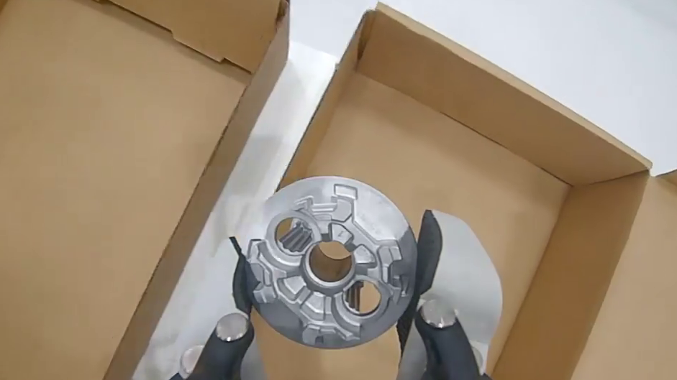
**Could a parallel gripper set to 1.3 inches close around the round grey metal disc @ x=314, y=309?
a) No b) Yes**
a

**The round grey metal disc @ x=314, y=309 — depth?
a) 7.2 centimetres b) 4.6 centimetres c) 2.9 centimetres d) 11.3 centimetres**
d

